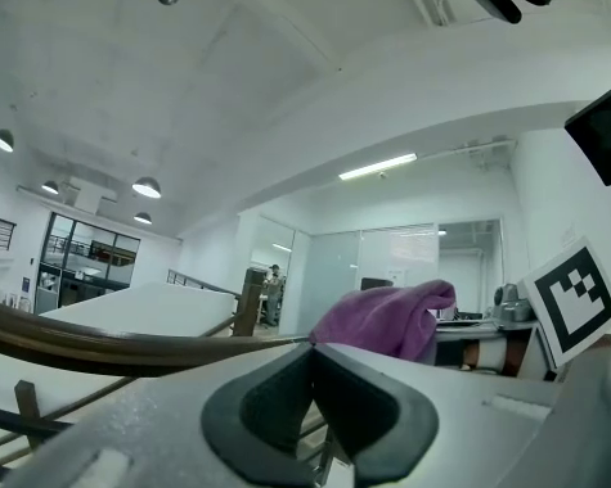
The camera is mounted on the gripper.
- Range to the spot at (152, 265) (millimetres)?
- Approximately 5457 millimetres.
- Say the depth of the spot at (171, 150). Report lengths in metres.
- The camera is 3.397 metres from the spot at (171, 150).
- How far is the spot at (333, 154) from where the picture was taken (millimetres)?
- The camera is 1370 millimetres from the spot at (333, 154).
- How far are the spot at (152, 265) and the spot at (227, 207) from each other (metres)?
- I get 4.986 metres.
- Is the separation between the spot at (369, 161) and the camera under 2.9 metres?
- Yes
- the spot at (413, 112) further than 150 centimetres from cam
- No
